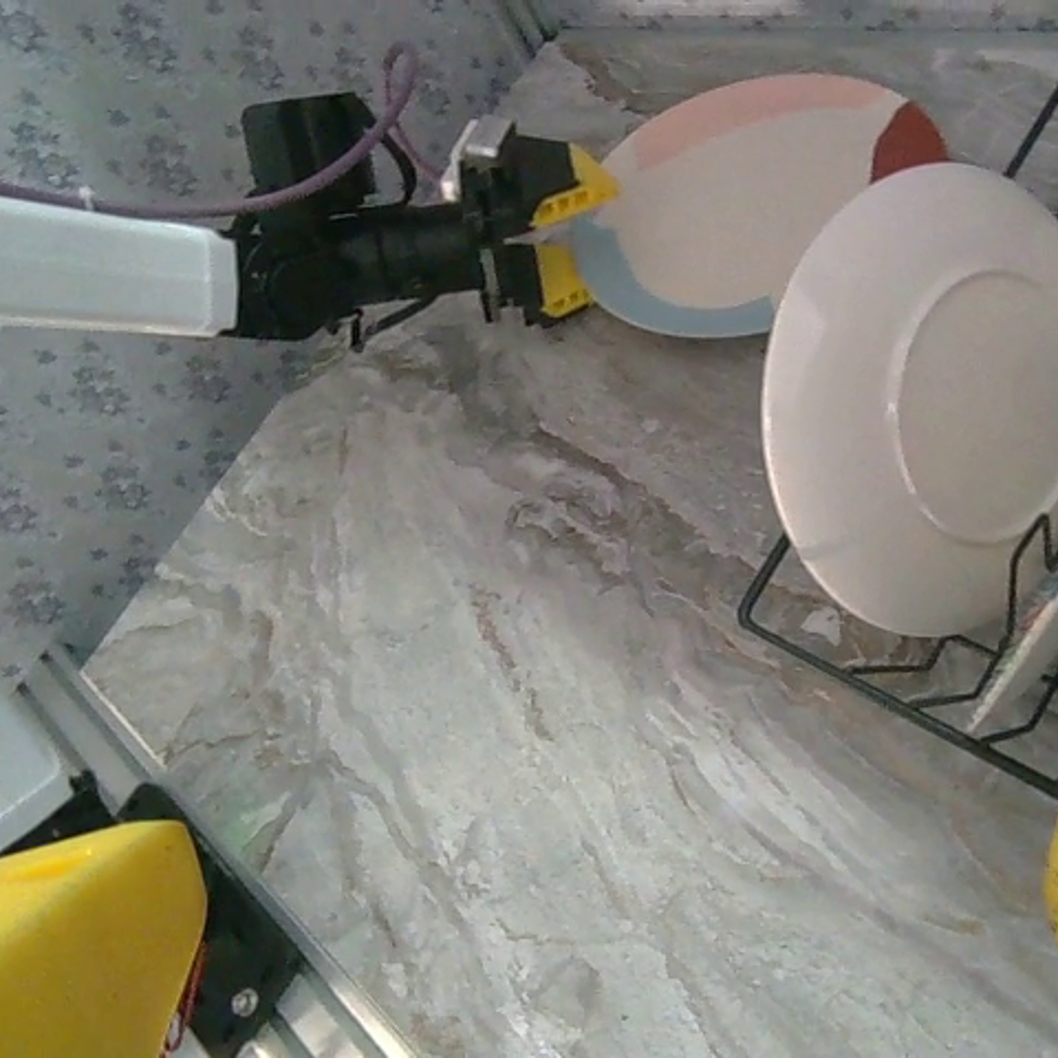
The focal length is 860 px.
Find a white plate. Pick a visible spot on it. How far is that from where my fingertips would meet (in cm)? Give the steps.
Where the fingertips would meet: pixel (623, 856), depth ≈ 9.3 cm
White plate: pixel (935, 375), depth ≈ 33.3 cm
Forward = object depth - fingertip depth = 33.3 - 9.3 = 24.0 cm
Right of the fingertips ≈ 12.4 cm
Down from the fingertips ≈ -9.5 cm
Straight-line distance = sqrt(forward^2 + right^2 + down^2) = sqrt(24.0^2 + 12.4^2 + (-9.5)^2) = 28.6 cm
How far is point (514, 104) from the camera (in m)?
0.80
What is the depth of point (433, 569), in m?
0.58
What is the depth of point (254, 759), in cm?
56.9
